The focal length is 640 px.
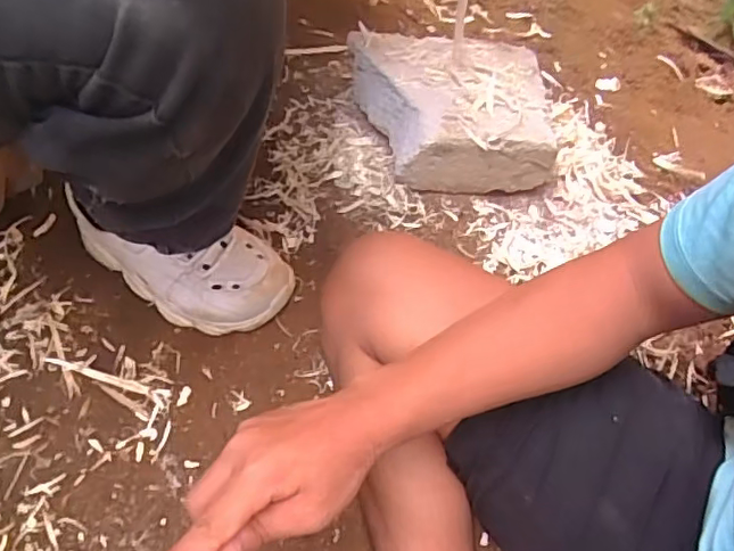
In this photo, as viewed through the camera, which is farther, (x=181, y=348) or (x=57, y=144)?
(x=181, y=348)

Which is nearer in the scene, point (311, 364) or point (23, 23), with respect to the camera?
point (23, 23)

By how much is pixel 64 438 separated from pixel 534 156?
21.12 inches

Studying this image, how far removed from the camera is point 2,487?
1.982ft

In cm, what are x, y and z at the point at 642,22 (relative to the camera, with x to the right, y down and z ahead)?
(47.5, -43.7, 107.7)

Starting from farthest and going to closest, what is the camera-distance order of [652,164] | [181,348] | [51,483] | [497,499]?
[652,164] → [181,348] → [51,483] → [497,499]

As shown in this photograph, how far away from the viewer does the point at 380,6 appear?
93.9cm

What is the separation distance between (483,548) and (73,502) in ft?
1.219

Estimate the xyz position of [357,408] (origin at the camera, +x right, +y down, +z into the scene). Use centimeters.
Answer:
(-0.5, 8.4, 40.3)

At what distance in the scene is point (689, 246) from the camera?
1.237ft

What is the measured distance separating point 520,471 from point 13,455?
475mm

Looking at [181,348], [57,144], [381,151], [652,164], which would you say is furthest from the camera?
[652,164]

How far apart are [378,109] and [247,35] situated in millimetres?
400

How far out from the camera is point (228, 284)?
0.638 metres

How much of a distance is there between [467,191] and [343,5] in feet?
1.379

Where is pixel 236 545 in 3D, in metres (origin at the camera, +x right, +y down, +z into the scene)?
(-0.073, 0.152, 0.364)

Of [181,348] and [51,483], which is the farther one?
[181,348]

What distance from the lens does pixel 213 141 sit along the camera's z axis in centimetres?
42.1

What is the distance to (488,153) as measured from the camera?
63.4cm

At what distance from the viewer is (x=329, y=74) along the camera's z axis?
0.838 metres

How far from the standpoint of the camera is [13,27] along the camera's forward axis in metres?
0.337

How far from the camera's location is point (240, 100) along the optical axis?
0.399m

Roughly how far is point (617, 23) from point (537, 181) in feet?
1.983
